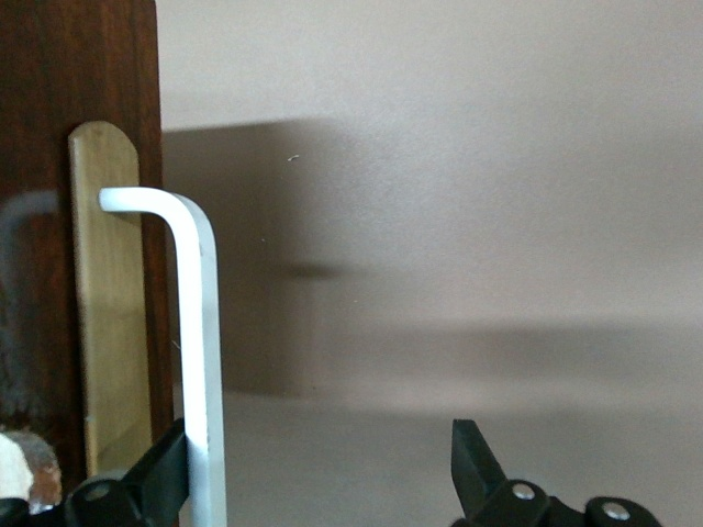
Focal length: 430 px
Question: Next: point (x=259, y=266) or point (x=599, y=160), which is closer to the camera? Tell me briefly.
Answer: Point (x=599, y=160), by the look of it.

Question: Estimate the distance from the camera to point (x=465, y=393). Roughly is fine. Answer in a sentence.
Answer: I'd say 258 millimeters.

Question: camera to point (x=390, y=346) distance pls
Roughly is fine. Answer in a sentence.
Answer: The depth is 264 millimeters.

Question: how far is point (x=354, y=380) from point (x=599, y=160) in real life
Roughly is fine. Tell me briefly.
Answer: 192 millimeters

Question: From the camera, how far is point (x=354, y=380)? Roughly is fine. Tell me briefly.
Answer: Depth: 270 millimeters.

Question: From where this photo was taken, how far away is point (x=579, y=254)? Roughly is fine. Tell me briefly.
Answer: Roughly 239 millimeters.

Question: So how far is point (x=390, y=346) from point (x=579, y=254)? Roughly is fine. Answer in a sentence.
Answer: I get 122 millimeters.

